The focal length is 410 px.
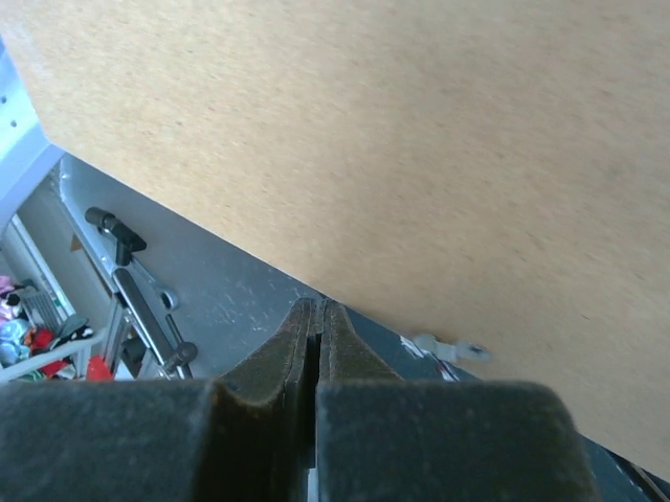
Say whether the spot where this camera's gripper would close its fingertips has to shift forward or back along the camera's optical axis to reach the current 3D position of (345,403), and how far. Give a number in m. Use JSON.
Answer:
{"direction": "back", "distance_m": 0.117}

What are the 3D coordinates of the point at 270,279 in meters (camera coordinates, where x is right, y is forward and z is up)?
(-0.071, 0.433, -0.028)

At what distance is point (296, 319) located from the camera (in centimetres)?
11.6

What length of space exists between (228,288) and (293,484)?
0.438 m

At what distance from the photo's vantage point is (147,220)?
1.882ft

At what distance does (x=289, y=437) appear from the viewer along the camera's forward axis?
5.5 centimetres

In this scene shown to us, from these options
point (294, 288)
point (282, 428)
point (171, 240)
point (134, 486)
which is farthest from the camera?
point (171, 240)

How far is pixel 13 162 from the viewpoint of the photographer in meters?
0.320

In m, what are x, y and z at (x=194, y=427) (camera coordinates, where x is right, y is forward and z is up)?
(-0.011, 0.031, -0.013)

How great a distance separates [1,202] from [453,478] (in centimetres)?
44.0

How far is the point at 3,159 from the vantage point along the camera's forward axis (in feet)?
1.027

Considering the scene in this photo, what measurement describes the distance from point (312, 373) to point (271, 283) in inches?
14.05

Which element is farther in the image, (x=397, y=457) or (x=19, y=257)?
(x=19, y=257)

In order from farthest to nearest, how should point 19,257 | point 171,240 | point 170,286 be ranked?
point 19,257, point 170,286, point 171,240

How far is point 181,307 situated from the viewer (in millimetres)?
587

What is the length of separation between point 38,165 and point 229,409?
397 mm

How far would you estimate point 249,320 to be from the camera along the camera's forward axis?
1.586ft

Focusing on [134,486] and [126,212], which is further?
[126,212]

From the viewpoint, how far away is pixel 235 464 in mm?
41

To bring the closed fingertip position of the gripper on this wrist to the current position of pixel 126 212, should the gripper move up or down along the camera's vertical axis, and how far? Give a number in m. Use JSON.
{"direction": "up", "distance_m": 0.080}

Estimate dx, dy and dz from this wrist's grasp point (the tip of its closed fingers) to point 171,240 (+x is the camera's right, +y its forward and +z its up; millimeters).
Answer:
(-216, 398, 37)

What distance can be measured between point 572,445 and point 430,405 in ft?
0.035

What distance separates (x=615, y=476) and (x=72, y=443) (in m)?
0.336

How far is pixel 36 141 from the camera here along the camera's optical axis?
317 millimetres

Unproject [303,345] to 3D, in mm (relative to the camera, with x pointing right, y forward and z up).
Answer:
(-8, 97, -22)

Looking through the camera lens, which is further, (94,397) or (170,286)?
(170,286)

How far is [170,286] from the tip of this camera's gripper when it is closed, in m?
0.497
